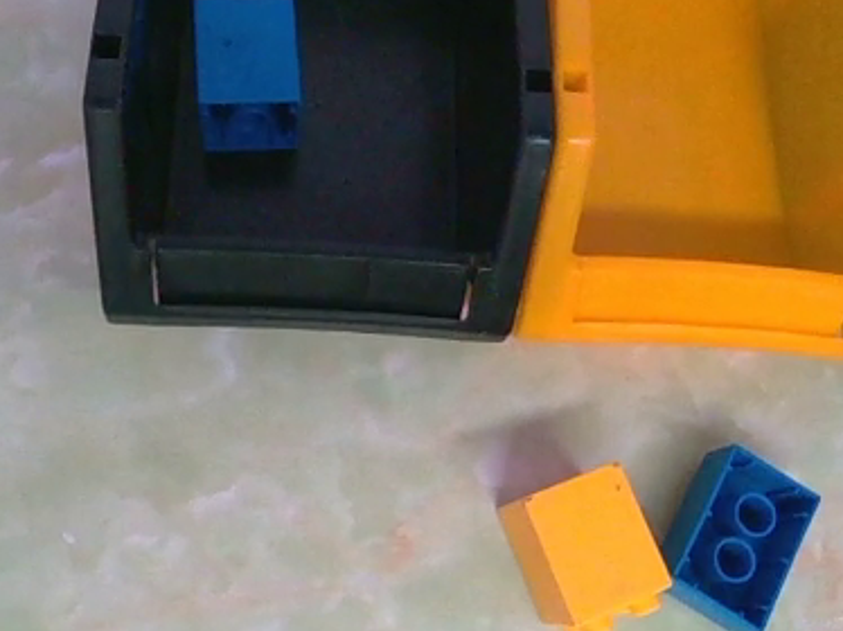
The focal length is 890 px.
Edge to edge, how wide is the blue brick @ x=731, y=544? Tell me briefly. Measured across, the blue brick @ x=731, y=544 comes to 0.036 m.
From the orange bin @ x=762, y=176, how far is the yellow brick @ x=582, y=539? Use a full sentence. In the real scene, the orange bin @ x=762, y=176 and the yellow brick @ x=582, y=539 are separated by 0.161 m, point to point.
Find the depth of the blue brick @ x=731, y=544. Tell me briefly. The blue brick @ x=731, y=544 sits 0.268 m from the camera.
